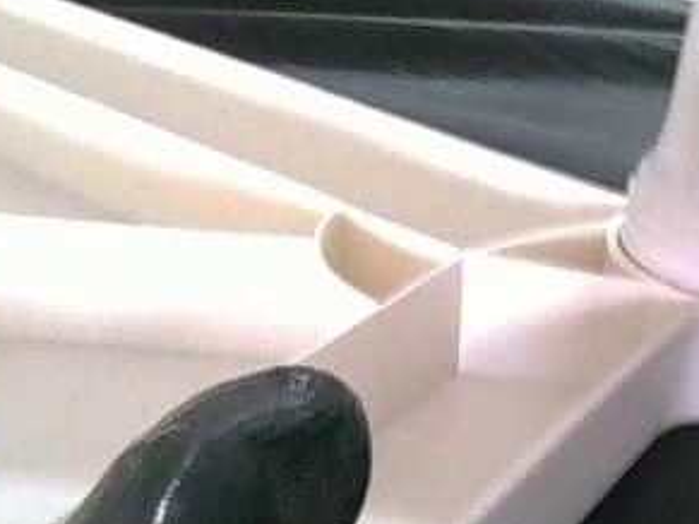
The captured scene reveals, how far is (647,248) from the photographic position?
24.8 cm

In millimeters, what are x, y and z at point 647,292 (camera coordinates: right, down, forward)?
(77, 7, 243)

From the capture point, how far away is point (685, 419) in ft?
0.864

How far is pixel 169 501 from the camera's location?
71 millimetres

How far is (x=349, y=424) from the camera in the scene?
0.095 m

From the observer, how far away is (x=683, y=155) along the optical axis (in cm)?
23.4

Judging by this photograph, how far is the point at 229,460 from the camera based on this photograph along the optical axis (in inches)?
3.07

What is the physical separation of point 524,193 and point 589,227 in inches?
1.21

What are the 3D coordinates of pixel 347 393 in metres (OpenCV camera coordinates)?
(0.000, 0.013, 0.098)

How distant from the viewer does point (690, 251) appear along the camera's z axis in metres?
0.239

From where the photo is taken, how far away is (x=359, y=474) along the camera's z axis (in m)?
0.097

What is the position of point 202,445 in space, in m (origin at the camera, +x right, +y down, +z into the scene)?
(-0.011, 0.015, 0.078)

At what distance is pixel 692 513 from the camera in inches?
9.35
